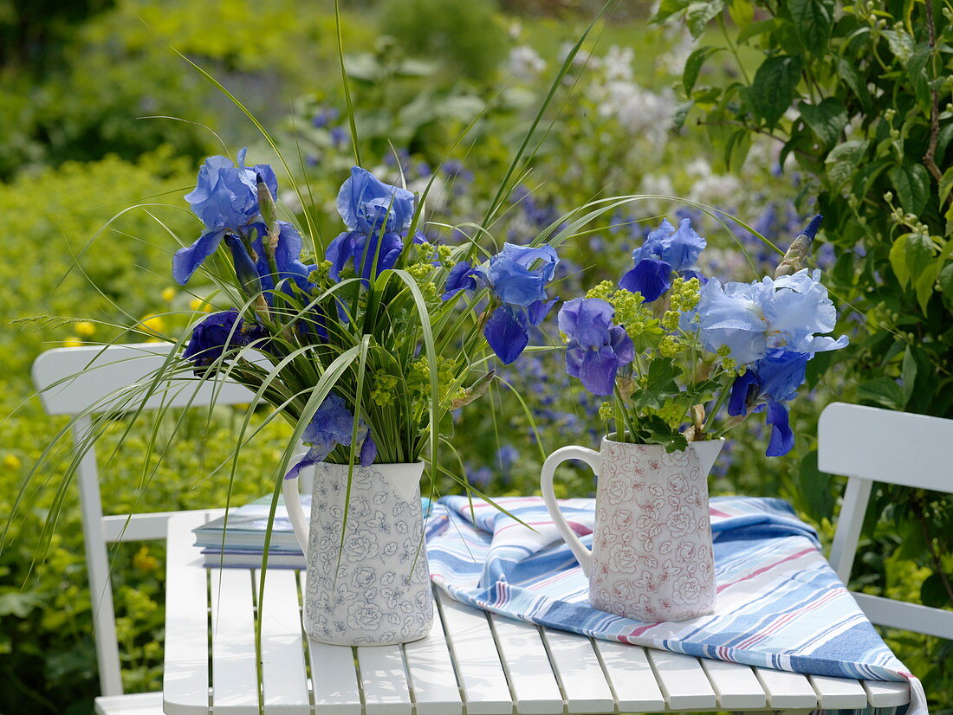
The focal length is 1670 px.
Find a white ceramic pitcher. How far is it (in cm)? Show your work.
Position in the image: (364, 557)
Edges: (354, 466), (373, 645)
Size in pixels = √((373 − 354)² + (645 − 466)²) = 180 px
Real size ≈ 18.1 cm
Depth = focal length × real size ÷ size in pixels = 1670 × 18.1 ÷ 180 = 167.9 cm
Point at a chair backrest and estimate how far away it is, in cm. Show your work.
Position in the image: (104, 394)
Edges: (104, 694), (121, 345)
Size in pixels = √((121 − 104)² + (694 − 345)²) = 349 px
Real size ≈ 45.6 cm
Depth = focal length × real size ÷ size in pixels = 1670 × 45.6 ÷ 349 = 218.2 cm
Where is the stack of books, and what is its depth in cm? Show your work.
Position in the image: (251, 536)
Edges: (197, 545), (429, 505)
Size in pixels = √((429 − 197)² + (545 − 505)²) = 235 px
Real size ≈ 27.6 cm
Depth = focal length × real size ÷ size in pixels = 1670 × 27.6 ÷ 235 = 196.1 cm
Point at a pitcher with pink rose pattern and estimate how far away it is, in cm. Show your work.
Position in the image: (645, 528)
Edges: (623, 442), (669, 620)
Size in pixels = √((669 − 623)² + (620 − 442)²) = 184 px
Real size ≈ 18.9 cm
Depth = focal length × real size ÷ size in pixels = 1670 × 18.9 ÷ 184 = 171.5 cm
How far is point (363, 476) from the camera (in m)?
1.66
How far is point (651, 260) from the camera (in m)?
1.70
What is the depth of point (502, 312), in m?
1.59
